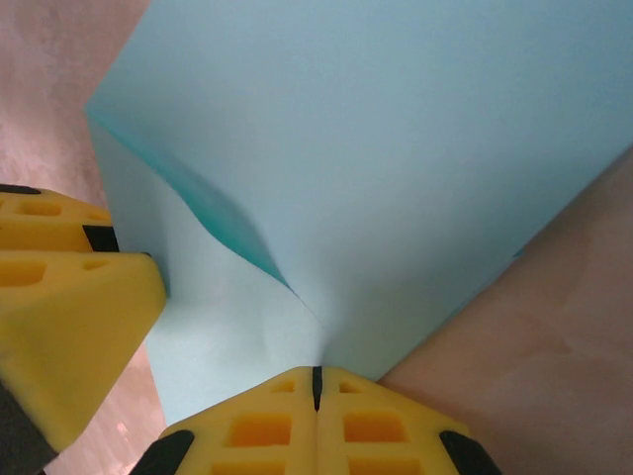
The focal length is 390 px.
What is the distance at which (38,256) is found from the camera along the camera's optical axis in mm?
82

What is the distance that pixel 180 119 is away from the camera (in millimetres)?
108

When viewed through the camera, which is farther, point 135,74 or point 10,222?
point 135,74

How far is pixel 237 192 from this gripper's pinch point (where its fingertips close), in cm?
5.2

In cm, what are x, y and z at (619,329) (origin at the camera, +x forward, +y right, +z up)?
(5.6, 4.4, -1.3)

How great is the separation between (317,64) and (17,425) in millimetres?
89

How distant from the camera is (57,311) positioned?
0.072m

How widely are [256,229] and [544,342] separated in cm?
6.5

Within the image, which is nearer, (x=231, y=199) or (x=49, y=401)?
(x=49, y=401)

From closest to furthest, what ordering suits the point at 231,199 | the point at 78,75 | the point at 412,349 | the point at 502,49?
the point at 502,49 → the point at 412,349 → the point at 231,199 → the point at 78,75

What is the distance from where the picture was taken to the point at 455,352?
73 millimetres

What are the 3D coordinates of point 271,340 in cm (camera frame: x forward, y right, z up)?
(10.0, -1.2, -2.6)

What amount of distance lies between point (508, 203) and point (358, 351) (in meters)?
0.044

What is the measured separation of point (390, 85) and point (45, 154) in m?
0.182

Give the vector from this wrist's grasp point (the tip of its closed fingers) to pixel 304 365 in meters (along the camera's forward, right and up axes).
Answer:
(0.003, -0.004, 0.005)

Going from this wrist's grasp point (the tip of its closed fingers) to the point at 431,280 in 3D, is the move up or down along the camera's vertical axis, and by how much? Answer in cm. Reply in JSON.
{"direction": "up", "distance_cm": 2.8}

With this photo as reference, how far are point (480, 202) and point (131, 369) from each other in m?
0.164

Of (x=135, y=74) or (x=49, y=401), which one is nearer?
(x=49, y=401)

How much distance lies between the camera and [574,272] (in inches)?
2.28

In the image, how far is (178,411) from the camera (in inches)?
5.39

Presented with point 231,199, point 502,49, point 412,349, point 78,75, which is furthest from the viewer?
point 78,75

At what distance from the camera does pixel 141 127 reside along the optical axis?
122 mm

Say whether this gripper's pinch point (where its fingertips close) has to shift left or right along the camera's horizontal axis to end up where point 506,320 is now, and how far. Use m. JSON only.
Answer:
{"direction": "right", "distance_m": 0.032}

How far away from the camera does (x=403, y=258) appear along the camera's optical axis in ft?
0.241

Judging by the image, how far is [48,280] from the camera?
7.6cm

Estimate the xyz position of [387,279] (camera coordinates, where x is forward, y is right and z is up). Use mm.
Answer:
(77, 14, -7)

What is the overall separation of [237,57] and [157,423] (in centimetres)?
14.9
